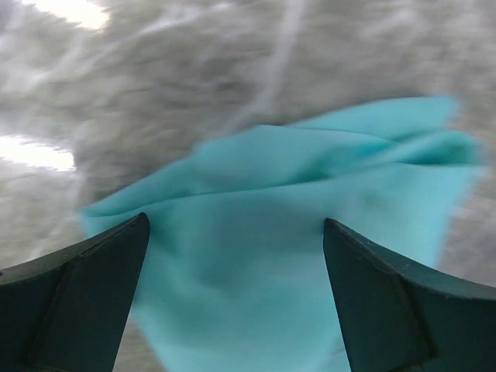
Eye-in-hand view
Question: fingertips to the cloth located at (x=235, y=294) under 0.02 meters? Answer yes or no.
Answer: no

